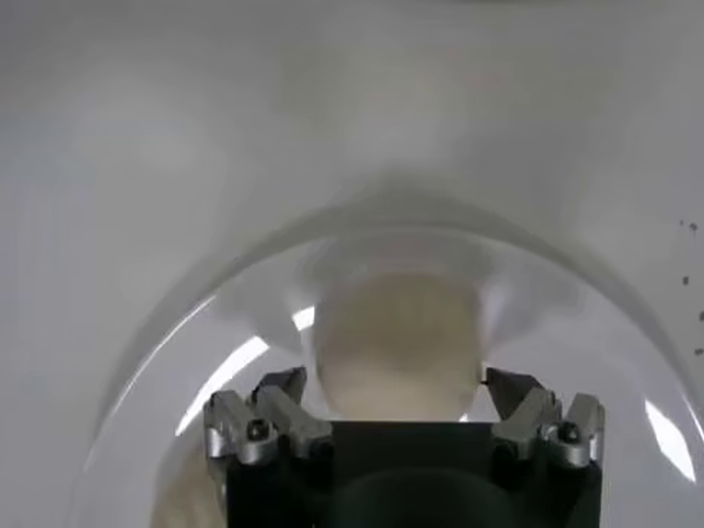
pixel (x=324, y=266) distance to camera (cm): 24
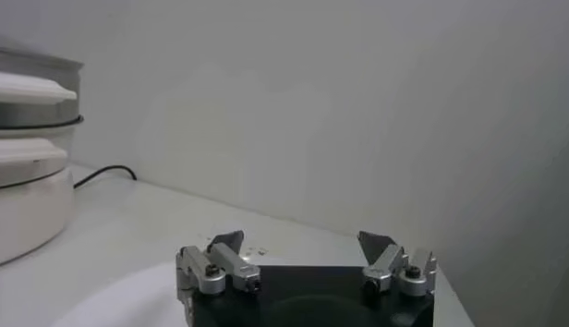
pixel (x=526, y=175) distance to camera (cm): 48
